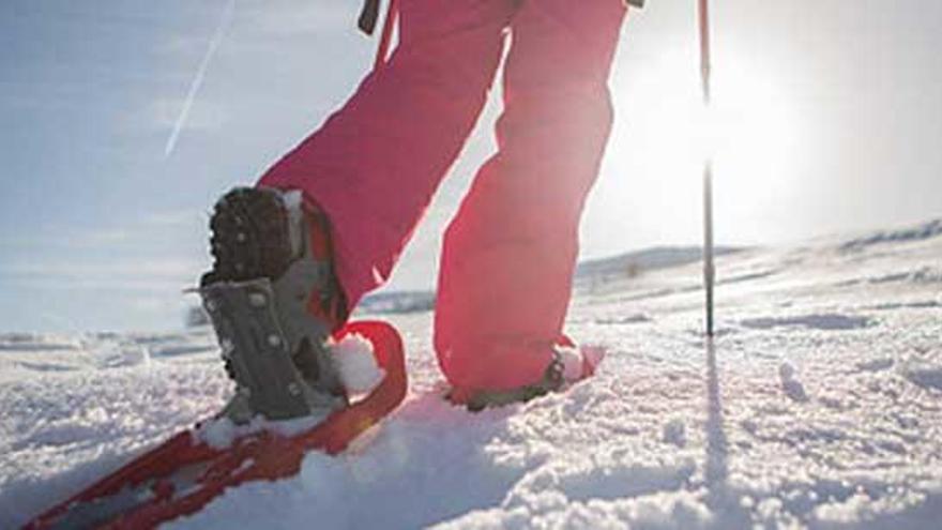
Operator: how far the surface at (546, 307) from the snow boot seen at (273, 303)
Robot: ~0.38 m.
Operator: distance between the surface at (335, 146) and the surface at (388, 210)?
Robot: ~0.10 m.
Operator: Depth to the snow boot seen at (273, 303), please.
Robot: ~1.60 m.
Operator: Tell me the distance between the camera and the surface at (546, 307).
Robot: ~1.83 m.
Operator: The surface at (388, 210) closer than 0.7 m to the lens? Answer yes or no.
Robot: No.
